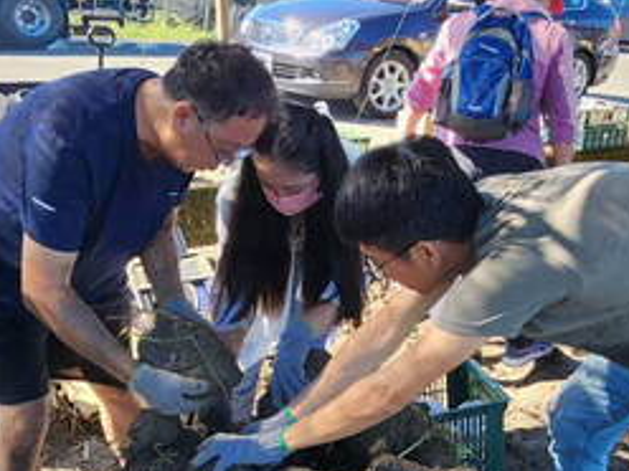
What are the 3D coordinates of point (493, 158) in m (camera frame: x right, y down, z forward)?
(0.77, -0.31, 3.60)

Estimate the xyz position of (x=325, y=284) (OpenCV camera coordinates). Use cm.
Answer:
(4, 16, 260)

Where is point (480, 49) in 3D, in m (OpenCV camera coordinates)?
(0.67, -0.72, 3.42)

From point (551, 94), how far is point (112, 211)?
2.19 metres

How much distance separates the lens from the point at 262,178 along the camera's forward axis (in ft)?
7.31

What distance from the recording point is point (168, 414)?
224cm

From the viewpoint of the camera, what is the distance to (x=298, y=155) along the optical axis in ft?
7.16

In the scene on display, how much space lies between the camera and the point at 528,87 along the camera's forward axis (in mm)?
3459

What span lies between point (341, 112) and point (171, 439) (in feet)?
25.4

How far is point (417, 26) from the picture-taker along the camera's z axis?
8.78m

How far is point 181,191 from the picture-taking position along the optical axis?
8.03 feet

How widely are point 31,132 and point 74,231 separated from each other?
10.6 inches

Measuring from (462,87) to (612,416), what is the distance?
5.15ft

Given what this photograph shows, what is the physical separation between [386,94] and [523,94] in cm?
571

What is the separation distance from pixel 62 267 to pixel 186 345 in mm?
562

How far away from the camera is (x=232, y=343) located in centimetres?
278

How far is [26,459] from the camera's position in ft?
7.86

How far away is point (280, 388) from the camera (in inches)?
100.0
